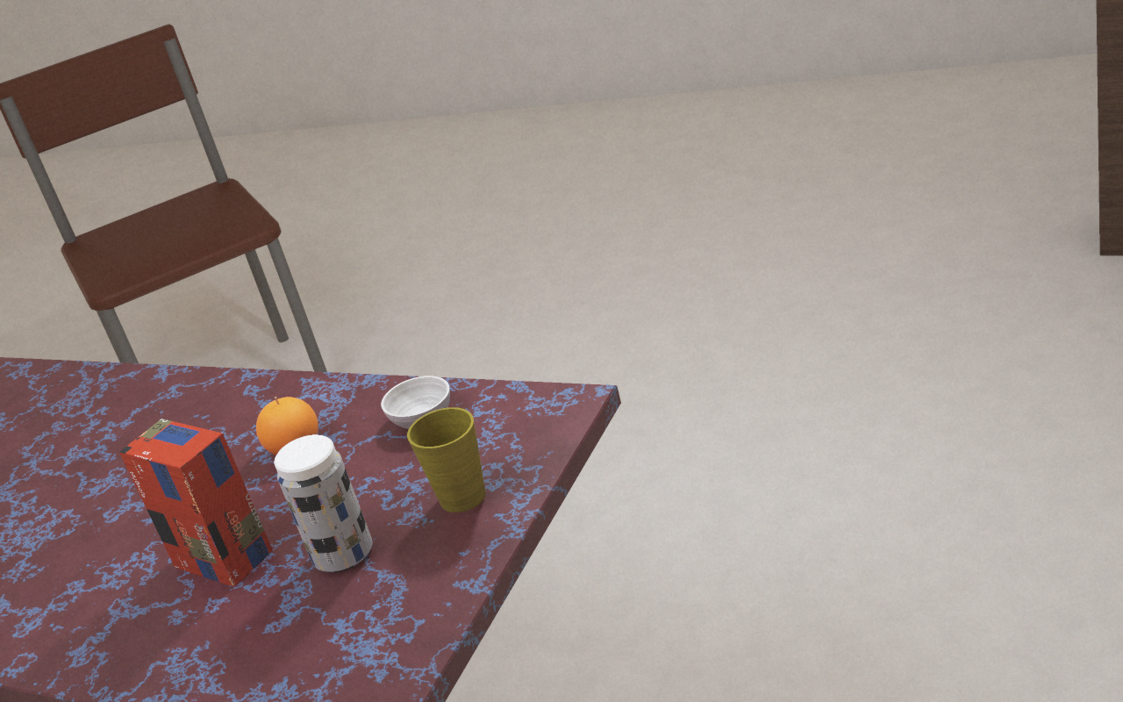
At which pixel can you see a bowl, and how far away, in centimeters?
[415, 399], 169.7 centimeters

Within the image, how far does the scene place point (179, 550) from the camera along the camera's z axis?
58.90 inches

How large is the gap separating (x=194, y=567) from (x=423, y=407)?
34.8 centimetres

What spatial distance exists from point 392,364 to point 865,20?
184.3 cm

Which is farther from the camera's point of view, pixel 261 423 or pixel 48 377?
pixel 48 377

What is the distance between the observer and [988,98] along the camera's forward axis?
3815mm

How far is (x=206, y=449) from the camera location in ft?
4.640

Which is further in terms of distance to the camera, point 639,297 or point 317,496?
point 639,297

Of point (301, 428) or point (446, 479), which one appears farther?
point (301, 428)

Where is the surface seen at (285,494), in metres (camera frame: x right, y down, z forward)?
(-0.288, 0.150, 1.409)

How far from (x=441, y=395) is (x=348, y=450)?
5.24 inches

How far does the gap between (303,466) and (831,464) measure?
143.6 centimetres

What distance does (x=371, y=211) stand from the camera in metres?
4.091

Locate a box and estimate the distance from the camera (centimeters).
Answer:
(197, 501), 141.3 centimeters

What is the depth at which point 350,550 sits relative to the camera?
4.727 feet

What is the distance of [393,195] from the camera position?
416.2cm

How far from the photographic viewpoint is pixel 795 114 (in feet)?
13.171

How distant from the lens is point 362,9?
4.517 meters

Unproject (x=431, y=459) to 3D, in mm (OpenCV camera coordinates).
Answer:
(-140, 116, 1451)
